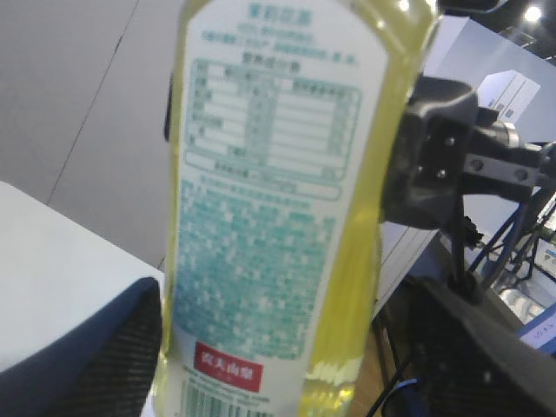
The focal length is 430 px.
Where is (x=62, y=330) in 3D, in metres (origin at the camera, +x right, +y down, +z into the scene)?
(-0.258, 0.163, 0.516)

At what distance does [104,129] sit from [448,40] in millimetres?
1231

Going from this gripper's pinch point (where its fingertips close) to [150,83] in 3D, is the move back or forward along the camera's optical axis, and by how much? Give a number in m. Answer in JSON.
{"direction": "forward", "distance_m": 1.460}

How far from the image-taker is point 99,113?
1.613m

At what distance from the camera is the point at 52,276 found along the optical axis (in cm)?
59.1

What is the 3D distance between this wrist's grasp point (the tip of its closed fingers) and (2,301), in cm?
51.3

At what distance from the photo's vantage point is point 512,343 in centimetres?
8.5

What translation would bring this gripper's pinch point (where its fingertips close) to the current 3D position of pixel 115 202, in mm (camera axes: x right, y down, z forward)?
(-670, 3, 1648)

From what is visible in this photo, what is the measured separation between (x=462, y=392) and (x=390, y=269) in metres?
2.316

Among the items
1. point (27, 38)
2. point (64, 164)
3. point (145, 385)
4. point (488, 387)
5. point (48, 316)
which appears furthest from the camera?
point (64, 164)

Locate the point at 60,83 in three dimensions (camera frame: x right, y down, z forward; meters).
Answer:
(-0.779, -0.396, 1.545)

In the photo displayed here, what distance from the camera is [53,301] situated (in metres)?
0.552

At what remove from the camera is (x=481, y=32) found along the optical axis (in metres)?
2.264

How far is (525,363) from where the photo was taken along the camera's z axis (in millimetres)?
77

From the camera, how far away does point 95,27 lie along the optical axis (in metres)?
1.478

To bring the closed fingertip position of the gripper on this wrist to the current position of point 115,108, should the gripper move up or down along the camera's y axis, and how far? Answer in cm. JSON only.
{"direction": "up", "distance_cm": 35.5}

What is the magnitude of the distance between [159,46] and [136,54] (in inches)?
3.40

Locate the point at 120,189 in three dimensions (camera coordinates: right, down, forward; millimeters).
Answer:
(-642, -18, 1748)

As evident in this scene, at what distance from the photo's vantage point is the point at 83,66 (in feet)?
5.008

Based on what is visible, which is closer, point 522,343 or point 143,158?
point 522,343

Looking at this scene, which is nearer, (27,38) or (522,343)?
(522,343)

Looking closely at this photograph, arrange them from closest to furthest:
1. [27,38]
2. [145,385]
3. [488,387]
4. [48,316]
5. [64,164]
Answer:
[488,387] < [145,385] < [48,316] < [27,38] < [64,164]

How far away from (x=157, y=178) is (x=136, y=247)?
336mm

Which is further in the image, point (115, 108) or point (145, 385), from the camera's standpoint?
point (115, 108)

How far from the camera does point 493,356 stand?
0.080 metres

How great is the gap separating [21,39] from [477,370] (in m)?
1.759

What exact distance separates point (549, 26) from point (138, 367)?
9.363 ft
